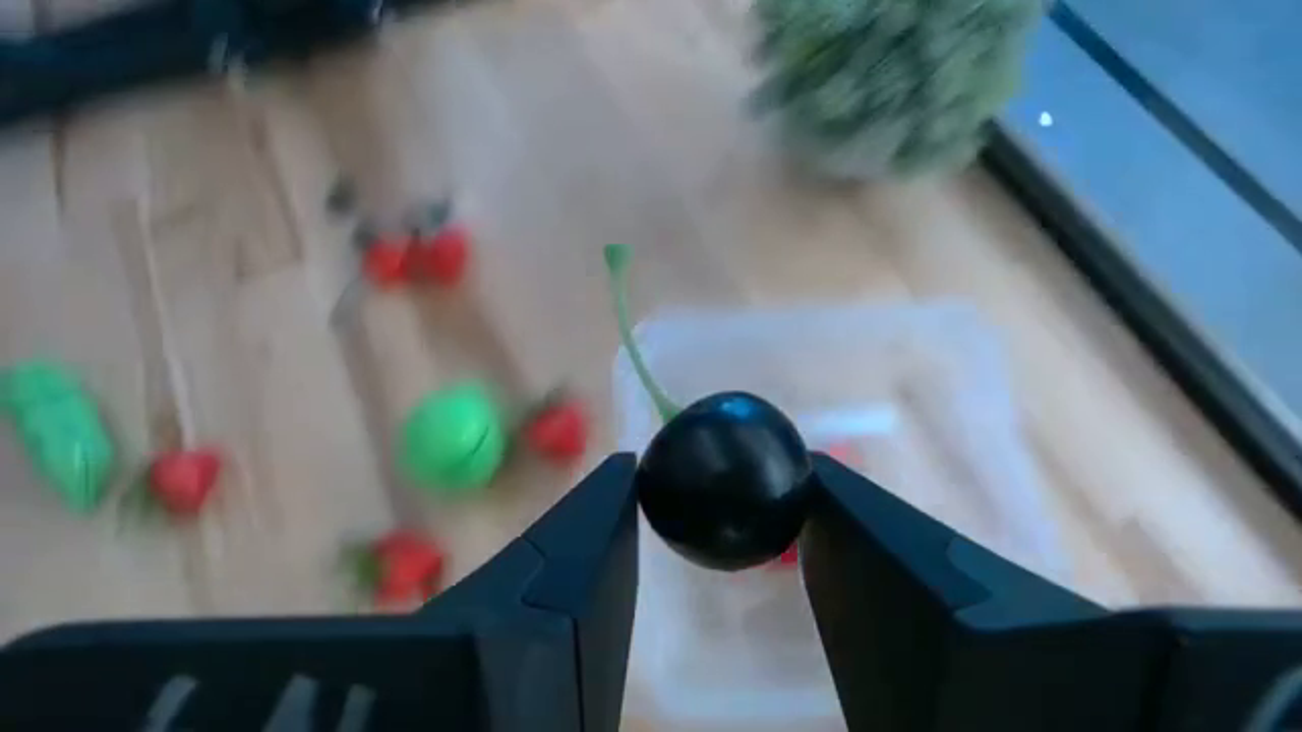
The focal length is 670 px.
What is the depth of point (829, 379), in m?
0.361
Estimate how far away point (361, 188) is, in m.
0.413
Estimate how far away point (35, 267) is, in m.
0.387
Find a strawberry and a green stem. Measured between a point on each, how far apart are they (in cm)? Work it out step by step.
Strawberry: at (184, 470), depth ≈ 31.3 cm
Green stem: at (617, 251), depth ≈ 39.5 cm
Offset in the image plane ≈ 23.4 cm
Depth offset = 39.5 - 31.3 = 8.2 cm
Straight-line distance = √(offset in the image plane² + depth offset²) = √(23.4² + 8.2²) = 24.8 cm
